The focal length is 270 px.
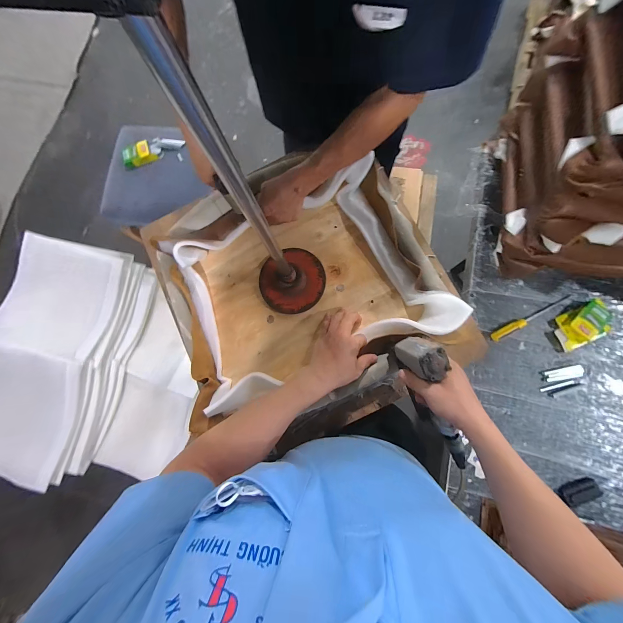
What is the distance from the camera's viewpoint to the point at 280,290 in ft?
1.897

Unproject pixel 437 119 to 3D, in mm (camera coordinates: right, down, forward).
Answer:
(869, -1324, 1846)

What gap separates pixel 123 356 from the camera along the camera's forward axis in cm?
147.1

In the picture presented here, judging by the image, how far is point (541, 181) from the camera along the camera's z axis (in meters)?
0.670

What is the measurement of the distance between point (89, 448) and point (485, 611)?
5.920ft

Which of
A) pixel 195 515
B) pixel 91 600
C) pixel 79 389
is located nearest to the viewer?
pixel 91 600

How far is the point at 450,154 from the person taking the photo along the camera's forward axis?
1948 mm

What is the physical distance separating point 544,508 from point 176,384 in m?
1.537

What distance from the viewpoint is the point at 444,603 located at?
0.182 m

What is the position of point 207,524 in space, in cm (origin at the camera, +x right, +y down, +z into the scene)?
(-8.8, 18.0, 22.6)

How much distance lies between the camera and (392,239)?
0.567m

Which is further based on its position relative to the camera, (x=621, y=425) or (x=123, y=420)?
(x=123, y=420)

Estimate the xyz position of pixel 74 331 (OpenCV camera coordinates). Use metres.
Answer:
(-1.194, 0.101, 1.343)

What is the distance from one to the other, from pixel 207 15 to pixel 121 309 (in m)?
1.986

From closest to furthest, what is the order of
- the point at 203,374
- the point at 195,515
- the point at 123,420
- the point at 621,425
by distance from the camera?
the point at 195,515
the point at 203,374
the point at 621,425
the point at 123,420

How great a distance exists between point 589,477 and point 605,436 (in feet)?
0.432

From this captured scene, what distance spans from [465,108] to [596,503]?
219.4 centimetres

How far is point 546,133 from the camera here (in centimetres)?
65.6

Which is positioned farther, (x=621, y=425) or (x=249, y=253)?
(x=621, y=425)

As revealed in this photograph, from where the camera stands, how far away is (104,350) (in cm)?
135.4

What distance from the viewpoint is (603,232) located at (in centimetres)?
55.9

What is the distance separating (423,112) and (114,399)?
261.6 cm
